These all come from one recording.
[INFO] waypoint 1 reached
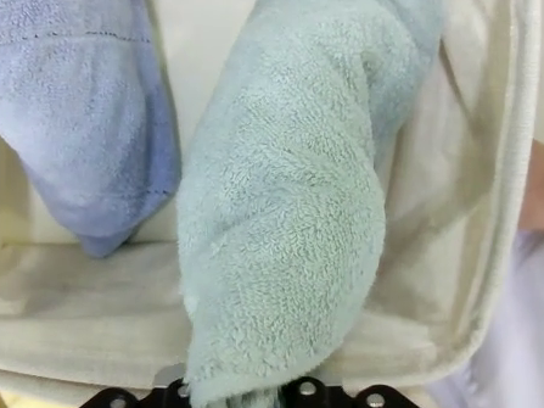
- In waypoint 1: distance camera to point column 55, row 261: 257 mm
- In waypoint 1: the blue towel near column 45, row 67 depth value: 150 mm
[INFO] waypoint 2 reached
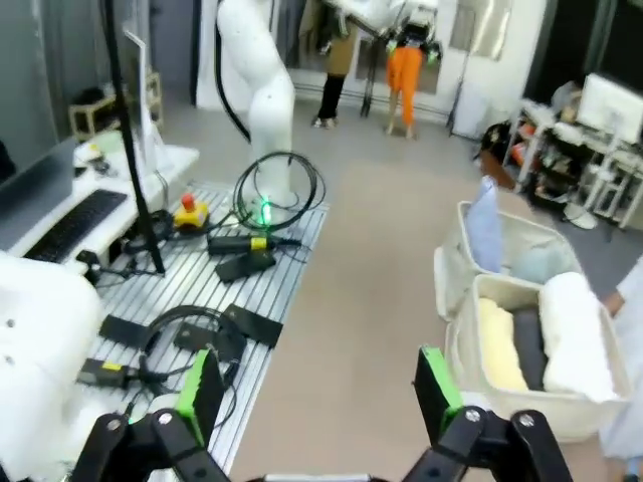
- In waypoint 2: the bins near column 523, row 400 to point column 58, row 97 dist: 3157 mm
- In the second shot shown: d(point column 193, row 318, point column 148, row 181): 530 mm
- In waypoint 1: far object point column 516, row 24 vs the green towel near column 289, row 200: point column 516, row 24
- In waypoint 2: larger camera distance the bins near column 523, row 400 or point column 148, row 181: point column 148, row 181
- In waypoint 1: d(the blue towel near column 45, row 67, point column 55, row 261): 148 mm
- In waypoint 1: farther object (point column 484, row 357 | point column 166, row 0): point column 484, row 357
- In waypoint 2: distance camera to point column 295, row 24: 3384 mm
